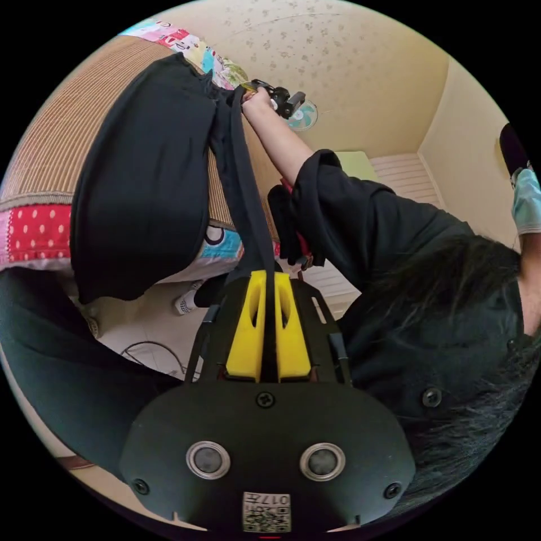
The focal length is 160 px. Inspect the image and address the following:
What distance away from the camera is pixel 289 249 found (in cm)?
61.8

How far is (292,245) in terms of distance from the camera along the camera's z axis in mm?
609

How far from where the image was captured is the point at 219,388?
49mm

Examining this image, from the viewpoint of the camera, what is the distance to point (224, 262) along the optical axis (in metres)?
0.395

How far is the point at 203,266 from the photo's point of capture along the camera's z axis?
0.359m
